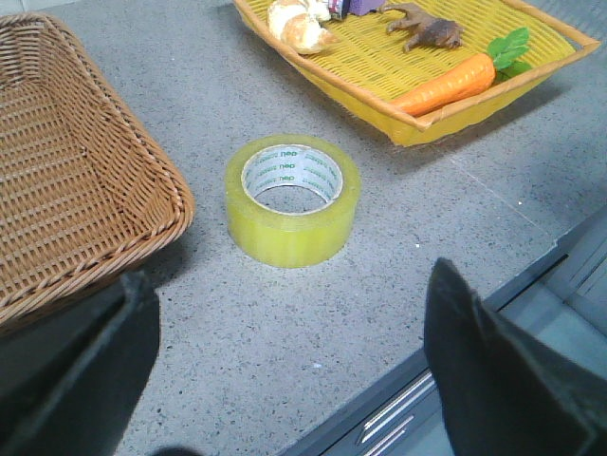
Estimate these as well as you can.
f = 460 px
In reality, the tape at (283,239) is 101 millimeters wide.
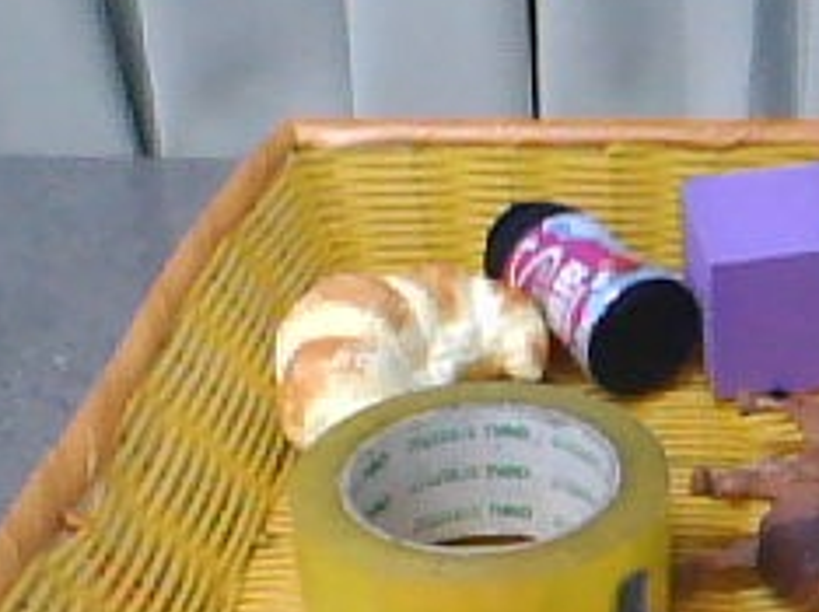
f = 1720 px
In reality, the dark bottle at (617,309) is 38 millimeters wide.
